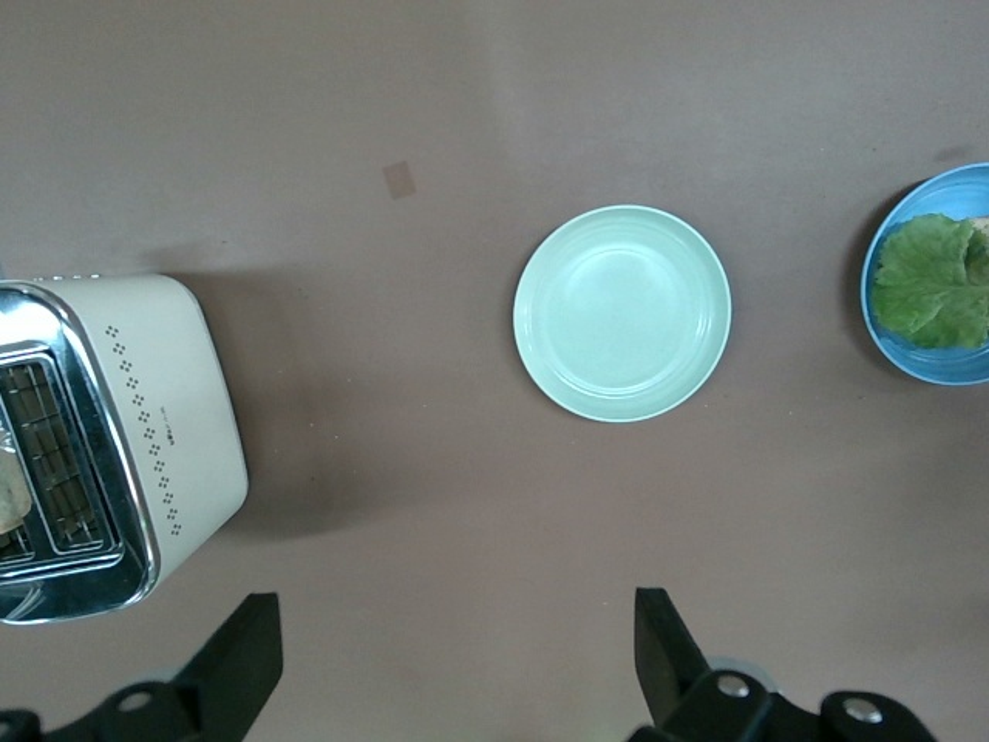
[INFO] the toaster located at (156, 433)/the pale green plate located at (621, 311) farther from lens: pale green plate
[INFO] the pale green plate located at (621, 311) est. width (metres): 0.20
